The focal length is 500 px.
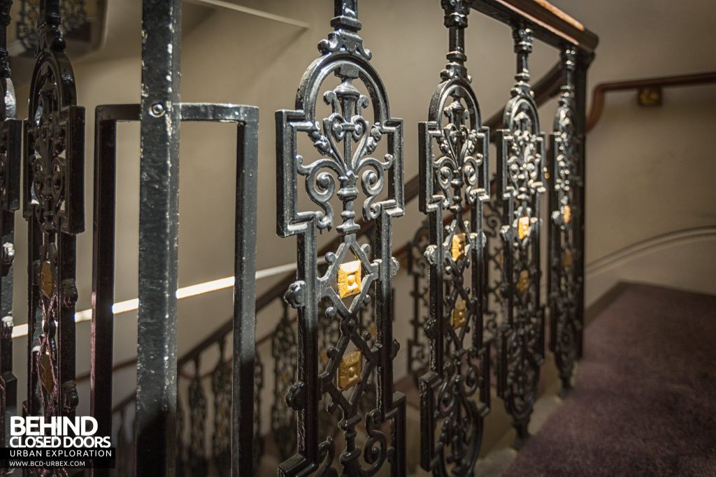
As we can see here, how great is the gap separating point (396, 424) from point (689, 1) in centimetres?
303

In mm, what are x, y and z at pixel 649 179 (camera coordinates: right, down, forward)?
(1783, -359, 3080)

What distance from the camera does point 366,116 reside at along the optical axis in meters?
2.39

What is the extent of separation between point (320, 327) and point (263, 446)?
76 centimetres

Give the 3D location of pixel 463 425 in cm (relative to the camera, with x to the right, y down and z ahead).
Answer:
(27, 47, 128)

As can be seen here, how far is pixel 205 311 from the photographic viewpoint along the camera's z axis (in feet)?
12.0

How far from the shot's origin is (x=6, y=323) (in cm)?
111

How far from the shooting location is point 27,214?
99 centimetres

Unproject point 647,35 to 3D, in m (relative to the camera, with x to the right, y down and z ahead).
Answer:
(1.71, -1.19, 2.97)

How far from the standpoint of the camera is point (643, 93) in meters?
2.97

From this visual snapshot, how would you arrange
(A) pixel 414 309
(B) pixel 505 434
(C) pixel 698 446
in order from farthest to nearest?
(A) pixel 414 309 → (B) pixel 505 434 → (C) pixel 698 446

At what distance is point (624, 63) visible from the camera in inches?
121

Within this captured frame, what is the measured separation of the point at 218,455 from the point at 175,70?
2.90 metres

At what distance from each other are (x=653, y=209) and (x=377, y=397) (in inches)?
109

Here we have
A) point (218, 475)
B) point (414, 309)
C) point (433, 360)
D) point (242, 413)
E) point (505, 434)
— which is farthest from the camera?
point (218, 475)

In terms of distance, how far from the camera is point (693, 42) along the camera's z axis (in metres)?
2.83

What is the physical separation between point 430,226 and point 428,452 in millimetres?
513

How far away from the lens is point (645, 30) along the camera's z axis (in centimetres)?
297

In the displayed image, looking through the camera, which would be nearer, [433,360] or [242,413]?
[242,413]

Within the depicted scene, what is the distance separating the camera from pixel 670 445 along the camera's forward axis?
4.74 feet

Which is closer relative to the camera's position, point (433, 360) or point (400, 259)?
point (433, 360)

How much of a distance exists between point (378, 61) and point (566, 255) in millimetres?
1371

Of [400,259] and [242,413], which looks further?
[400,259]
